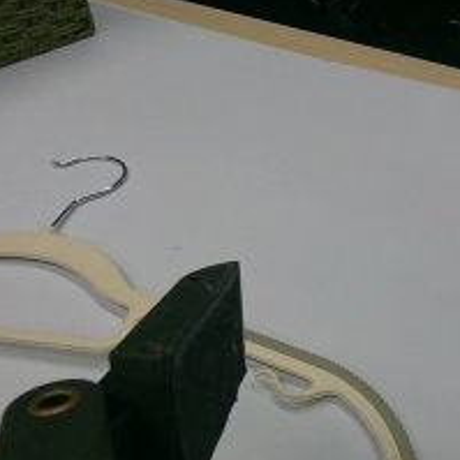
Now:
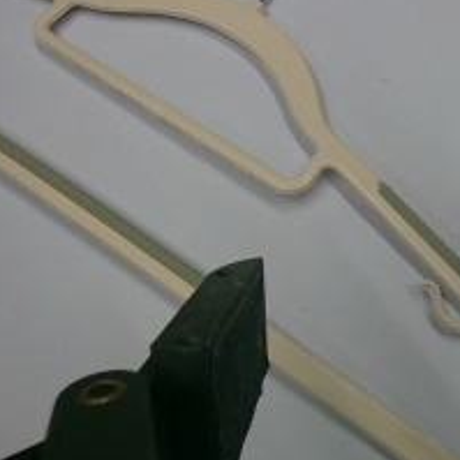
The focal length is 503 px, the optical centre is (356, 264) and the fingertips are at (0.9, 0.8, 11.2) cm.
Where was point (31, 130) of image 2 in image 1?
out of view
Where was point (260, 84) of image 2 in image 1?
[63, 283]
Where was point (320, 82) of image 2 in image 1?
[119, 263]
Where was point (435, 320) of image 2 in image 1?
[280, 400]
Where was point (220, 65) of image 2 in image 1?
[21, 279]
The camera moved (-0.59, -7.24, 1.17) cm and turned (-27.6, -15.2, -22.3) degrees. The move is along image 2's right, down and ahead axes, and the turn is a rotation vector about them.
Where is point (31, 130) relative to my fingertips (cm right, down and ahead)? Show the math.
Same point in image 1: out of view, so can't triangulate
Depth by eye ≈ 22.1 cm
Right of the camera ≈ -14.4 cm
Down from the camera ≈ -6.0 cm
From the fingertips = (right, down, depth) − fingertips = (-14.4, -6.0, 22.1) − (0.9, 0.8, 11.2) = (-15.3, -6.8, 10.9) cm
Would closing now pinch that exact spot? no
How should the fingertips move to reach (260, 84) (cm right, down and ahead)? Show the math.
Same point in image 1: (63, 283)
Lens distortion: small
Corrected for the turn = (63, 283) rotated by (27.6, 15.2, 22.3) degrees = (254, -55)
Shift in y = -55 − 84 = -139 px
Pixels from centre = -55 − 264 = -319 px
Depth = (focal length × move down − pixels from centre × move ahead) ÷ shift = (503 × (-7.24) − (-319) × 1.17) ÷ (-139) = (-3641.72 − (-373.23)) ÷ (-139) = -3268.49 ÷ (-139) = 23.5 cm
Right of the camera = (x − centre x) × depth ÷ focal length = (260 − 356) × 23.5 ÷ 503 = -4.5 cm
Down from the camera = (y − centre y) × depth ÷ focal length = (84 − 264) × 23.5 ÷ 503 = -8.4 cm
From the fingertips = (right, down, depth) − fingertips = (-4.5, -8.4, 23.5) − (0.9, 0.8, 11.2) = (-5.4, -9.2, 12.3) cm
Would closing now pinch that exact spot? no
